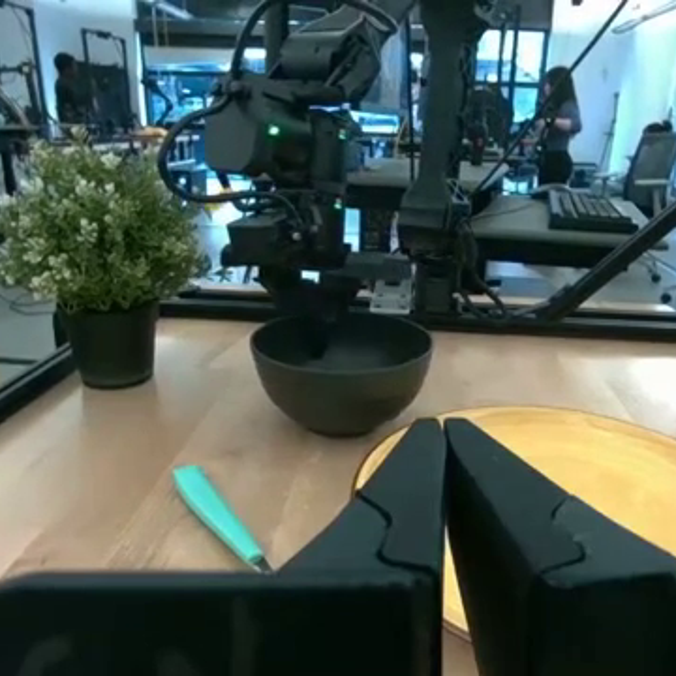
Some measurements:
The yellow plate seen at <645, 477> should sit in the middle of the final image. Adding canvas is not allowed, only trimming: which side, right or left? left
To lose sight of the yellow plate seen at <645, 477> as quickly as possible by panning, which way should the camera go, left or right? left
